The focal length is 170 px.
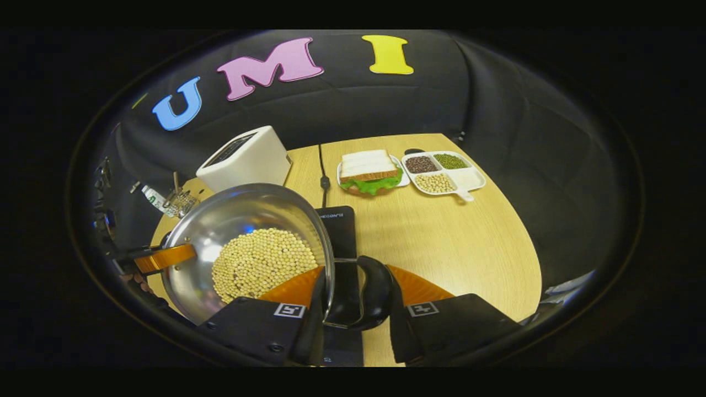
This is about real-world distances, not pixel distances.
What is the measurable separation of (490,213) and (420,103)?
49.2 cm

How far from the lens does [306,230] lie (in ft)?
0.617

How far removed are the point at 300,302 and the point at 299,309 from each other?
13 millimetres

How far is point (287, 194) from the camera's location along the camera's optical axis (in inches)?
6.80

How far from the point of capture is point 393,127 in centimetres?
53.1

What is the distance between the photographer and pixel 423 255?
211mm

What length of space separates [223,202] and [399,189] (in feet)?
0.971

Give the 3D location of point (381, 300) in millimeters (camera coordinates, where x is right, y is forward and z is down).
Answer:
(18, 93, 66)

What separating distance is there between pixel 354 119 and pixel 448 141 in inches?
12.98

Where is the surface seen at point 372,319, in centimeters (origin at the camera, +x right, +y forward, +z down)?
(1.3, 8.7, 8.1)

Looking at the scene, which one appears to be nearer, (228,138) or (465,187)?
(465,187)

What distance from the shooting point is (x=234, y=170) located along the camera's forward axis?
20.9 cm

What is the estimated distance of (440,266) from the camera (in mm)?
196

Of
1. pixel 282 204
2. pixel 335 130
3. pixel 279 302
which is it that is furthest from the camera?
pixel 335 130

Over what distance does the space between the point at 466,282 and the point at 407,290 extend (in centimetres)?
16.0

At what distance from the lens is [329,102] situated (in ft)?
1.399

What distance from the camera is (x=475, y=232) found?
0.215 meters

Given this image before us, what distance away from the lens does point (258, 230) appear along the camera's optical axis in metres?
0.209

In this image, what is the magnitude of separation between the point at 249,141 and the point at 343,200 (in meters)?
0.225

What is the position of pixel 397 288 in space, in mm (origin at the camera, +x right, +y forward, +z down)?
(29, 96, 57)

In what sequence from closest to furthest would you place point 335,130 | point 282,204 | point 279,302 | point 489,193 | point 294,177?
1. point 279,302
2. point 282,204
3. point 489,193
4. point 294,177
5. point 335,130

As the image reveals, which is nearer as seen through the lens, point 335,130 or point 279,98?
point 279,98
